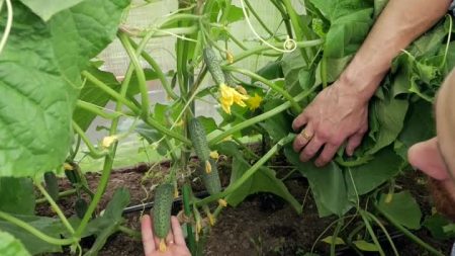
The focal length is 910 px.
camera-to-green leaf at (x=324, y=184) distance ... 1.47 m.
depth to the large green leaf at (x=256, y=180) ... 1.60 m.
sensor-to-surface at (x=401, y=97) distance ... 1.35 m.
the hanging cucumber at (x=163, y=212) / the large green leaf at (x=256, y=180) distance ... 0.31 m.
direct distance the surface at (x=28, y=73)–the green leaf at (x=324, y=184) ... 0.61 m.
less depth (the surface at (x=424, y=51) vs the surface at (x=28, y=73)) ... The surface at (x=28, y=73).
measured depth of the hanging cucumber at (x=163, y=212) ... 1.33 m.
